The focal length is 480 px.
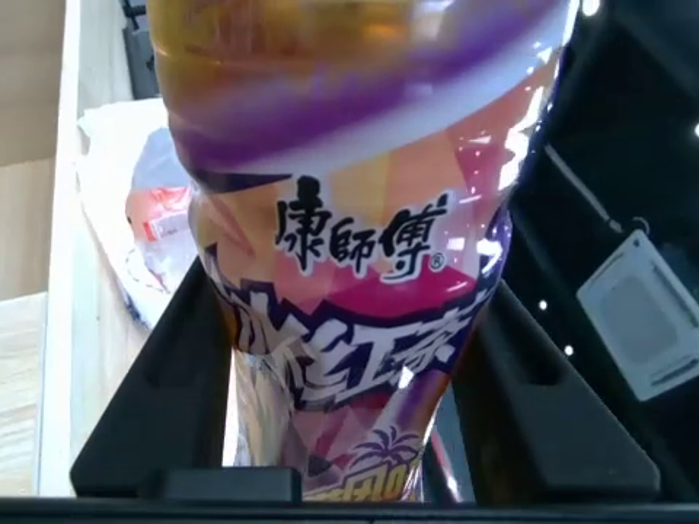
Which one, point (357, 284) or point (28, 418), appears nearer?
point (357, 284)

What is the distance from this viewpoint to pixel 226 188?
0.07m

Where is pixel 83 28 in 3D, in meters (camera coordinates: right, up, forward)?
(-0.361, 0.318, 0.613)

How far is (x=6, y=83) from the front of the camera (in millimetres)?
928

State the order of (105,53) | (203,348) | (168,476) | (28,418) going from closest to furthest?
(168,476) → (203,348) → (28,418) → (105,53)

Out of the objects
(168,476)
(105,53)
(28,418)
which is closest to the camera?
(168,476)

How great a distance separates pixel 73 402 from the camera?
32.0 centimetres

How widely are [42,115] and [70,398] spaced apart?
3.098 feet

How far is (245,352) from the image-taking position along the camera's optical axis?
0.293 ft

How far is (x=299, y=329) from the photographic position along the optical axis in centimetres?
7.9

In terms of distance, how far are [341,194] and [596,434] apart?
0.175 feet

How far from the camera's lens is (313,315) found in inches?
3.01

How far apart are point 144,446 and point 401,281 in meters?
0.05

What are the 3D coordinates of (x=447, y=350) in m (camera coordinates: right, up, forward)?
(0.017, -0.016, 0.088)

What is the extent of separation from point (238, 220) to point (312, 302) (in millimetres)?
17

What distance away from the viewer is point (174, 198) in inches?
23.63

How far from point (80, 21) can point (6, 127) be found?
1.868 feet

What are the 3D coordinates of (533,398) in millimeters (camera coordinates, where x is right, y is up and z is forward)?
(30, -22, 81)

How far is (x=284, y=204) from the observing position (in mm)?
66

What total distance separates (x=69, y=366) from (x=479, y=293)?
0.34 meters

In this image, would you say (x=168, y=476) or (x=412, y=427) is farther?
(x=412, y=427)

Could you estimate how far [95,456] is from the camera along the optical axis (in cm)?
6.6
